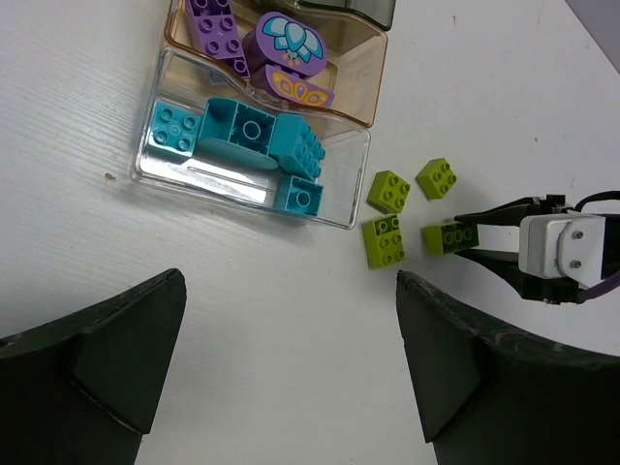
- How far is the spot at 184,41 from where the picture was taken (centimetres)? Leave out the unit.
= 28.9
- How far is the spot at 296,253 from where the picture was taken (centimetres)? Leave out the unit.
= 34.1
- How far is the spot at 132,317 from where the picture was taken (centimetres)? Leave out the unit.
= 10.4
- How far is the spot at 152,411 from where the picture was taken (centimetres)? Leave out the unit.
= 11.9
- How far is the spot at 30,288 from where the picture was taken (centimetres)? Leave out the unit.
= 24.6
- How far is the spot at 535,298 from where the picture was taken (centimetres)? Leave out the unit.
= 31.5
